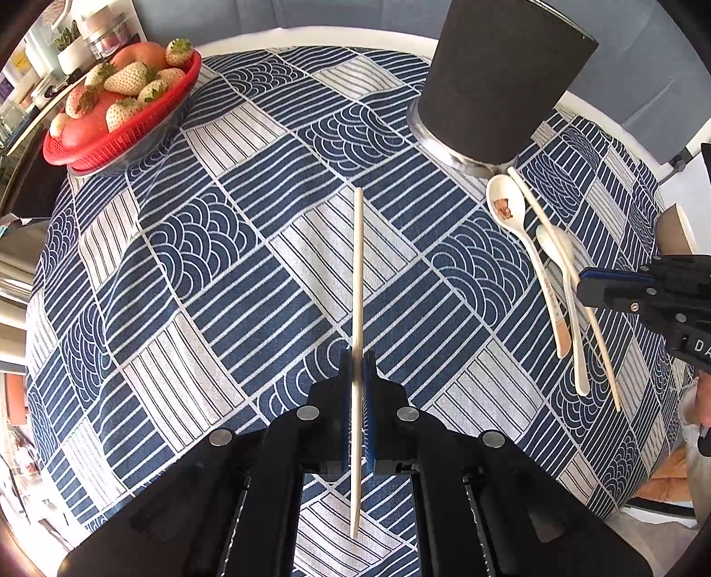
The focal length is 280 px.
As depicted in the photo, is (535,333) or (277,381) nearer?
(277,381)

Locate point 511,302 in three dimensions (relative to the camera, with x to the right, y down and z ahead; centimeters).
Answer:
(11.6, 1.0, 18.4)

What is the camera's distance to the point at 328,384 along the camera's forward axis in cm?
9.7

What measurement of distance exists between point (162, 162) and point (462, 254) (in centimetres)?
26.7

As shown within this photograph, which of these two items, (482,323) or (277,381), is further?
(482,323)

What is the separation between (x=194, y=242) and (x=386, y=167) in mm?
156

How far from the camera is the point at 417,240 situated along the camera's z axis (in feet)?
0.623

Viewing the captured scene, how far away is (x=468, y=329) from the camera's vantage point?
0.176 metres

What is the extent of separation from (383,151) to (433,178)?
0.047 metres

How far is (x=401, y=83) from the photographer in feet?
0.798

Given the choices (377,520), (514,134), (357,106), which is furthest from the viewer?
(357,106)

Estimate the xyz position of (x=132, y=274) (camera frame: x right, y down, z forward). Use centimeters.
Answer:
(-17.1, -1.1, 16.3)

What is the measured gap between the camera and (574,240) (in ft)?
0.680

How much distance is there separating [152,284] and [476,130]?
0.883 ft

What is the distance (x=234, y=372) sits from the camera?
15.7 centimetres

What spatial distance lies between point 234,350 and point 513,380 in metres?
0.191

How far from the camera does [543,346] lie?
177 mm

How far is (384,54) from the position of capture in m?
0.257

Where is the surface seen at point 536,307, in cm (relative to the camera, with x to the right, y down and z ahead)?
(14.2, 1.5, 18.5)

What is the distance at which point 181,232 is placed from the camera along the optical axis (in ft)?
0.581

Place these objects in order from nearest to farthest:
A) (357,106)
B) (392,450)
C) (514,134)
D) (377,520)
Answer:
(392,450) < (377,520) < (514,134) < (357,106)

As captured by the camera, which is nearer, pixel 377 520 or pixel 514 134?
pixel 377 520
